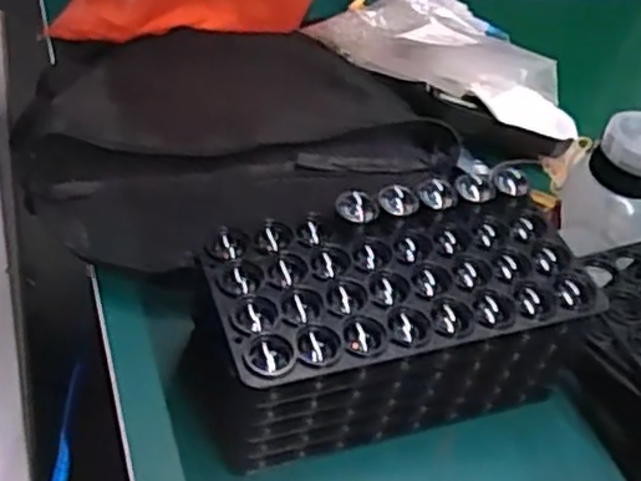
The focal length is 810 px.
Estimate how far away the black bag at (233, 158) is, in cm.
60.5
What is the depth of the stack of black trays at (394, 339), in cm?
44.1
